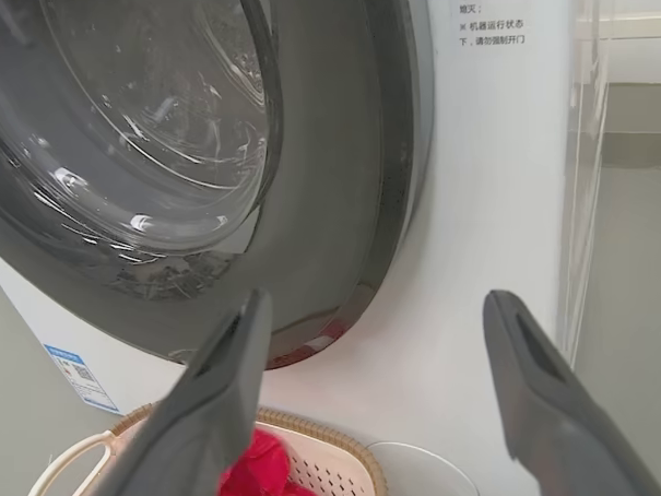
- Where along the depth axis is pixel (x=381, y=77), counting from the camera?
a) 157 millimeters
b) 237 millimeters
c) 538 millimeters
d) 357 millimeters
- b
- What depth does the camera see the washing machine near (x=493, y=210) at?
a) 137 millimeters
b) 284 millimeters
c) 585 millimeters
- b
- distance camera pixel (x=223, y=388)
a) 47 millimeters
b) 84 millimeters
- b
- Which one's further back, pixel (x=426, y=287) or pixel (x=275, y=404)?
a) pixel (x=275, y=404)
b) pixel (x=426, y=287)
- a
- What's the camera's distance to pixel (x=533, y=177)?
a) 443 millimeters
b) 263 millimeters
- b
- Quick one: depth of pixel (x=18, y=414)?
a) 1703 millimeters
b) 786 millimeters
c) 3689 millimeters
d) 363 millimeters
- b
